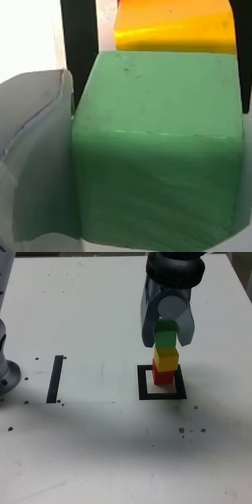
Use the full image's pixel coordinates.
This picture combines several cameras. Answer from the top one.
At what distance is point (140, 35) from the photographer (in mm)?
168

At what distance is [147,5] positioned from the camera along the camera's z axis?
0.186 meters

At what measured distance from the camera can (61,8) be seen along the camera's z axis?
0.247 metres

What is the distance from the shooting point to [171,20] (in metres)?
0.169

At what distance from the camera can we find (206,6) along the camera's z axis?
0.175 meters

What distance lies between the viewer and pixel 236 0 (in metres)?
0.242

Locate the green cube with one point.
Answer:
[159, 146]
